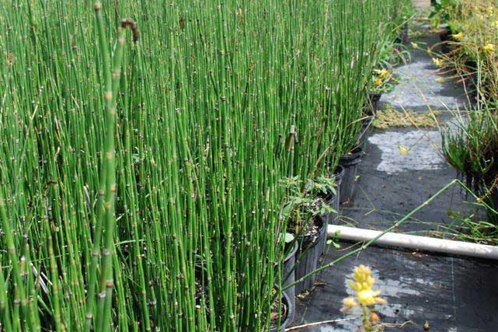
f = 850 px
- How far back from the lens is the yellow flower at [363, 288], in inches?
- Around 64.1 in
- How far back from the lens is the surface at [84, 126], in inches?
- Around 90.7 in
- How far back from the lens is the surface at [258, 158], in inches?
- Around 93.6 in
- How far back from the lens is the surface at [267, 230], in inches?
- Around 92.9 in
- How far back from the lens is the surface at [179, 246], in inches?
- Around 85.9 in
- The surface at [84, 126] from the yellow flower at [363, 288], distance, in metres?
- Around 0.967 m
